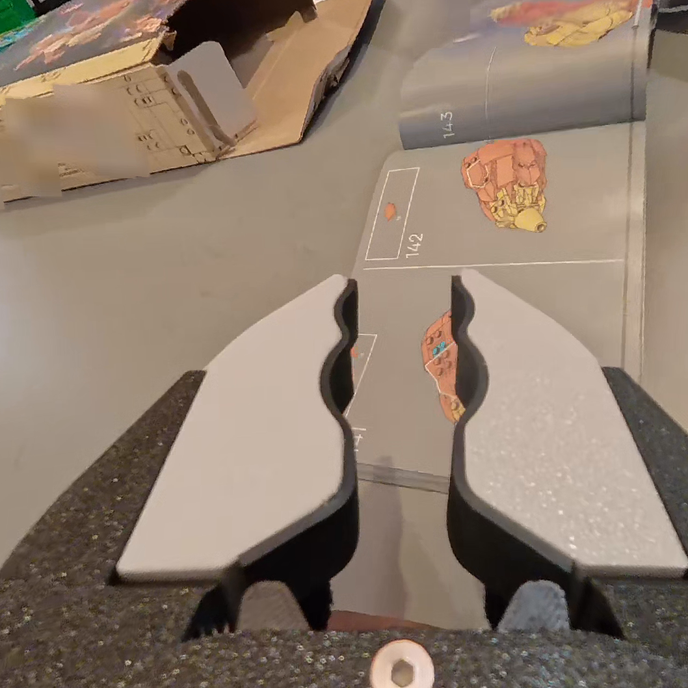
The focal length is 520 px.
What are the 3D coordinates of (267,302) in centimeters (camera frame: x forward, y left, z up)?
(27.4, 3.6, 2.3)

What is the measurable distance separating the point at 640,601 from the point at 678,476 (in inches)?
0.83

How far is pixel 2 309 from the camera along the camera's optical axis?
378mm

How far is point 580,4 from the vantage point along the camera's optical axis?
25.0cm

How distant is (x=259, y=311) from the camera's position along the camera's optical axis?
10.67 inches

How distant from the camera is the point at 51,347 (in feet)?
1.068

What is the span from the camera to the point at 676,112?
0.236 m

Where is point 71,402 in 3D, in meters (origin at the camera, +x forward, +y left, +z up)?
(0.287, 0.134, -0.027)

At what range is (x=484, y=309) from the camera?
10.7 centimetres

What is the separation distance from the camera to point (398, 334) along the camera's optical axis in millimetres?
221

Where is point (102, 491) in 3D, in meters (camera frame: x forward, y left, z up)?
(0.078, 0.032, -0.020)

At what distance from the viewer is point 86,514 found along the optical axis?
75mm

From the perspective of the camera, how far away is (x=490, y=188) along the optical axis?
243 mm
